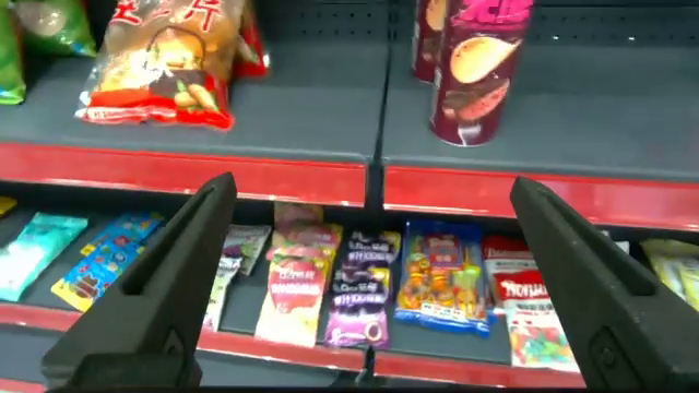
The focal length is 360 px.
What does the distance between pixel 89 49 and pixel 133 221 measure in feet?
1.557

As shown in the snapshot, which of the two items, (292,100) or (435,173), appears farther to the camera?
(292,100)

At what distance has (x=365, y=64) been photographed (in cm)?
47.7

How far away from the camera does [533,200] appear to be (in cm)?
11.3

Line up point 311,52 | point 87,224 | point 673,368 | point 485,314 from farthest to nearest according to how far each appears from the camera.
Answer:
point 87,224
point 485,314
point 311,52
point 673,368

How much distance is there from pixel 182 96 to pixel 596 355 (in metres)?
0.404

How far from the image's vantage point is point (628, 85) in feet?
1.366

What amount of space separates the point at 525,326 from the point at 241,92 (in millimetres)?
590

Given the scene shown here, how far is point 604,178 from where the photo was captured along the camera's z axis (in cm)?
30.1

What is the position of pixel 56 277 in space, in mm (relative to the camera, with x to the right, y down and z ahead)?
(-662, 170, 798)

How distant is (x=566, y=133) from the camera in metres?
0.346

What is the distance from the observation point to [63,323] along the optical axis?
753 millimetres

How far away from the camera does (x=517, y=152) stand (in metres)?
0.324

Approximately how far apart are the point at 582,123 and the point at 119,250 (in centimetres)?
93.7

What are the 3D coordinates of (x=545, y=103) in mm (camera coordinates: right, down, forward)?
(216, -109, 391)

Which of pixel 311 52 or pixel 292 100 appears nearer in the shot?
pixel 292 100

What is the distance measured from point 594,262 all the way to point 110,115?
466 mm

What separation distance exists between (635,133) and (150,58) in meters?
0.500

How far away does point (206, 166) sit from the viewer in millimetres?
351

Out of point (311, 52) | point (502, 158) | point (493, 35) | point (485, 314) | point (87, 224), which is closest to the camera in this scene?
point (493, 35)

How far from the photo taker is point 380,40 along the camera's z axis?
0.529 metres

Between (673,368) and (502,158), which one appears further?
(502,158)

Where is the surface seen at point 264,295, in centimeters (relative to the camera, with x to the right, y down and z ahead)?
(-17.1, 18.8, 72.1)
